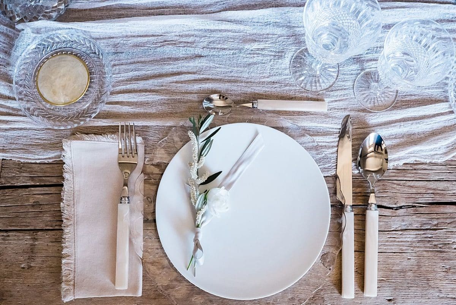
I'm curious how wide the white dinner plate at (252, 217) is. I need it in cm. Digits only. 22.7
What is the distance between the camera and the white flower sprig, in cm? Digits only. 73.9
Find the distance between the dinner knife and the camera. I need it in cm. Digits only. 75.5
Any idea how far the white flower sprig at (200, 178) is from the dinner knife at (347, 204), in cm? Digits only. 19.5
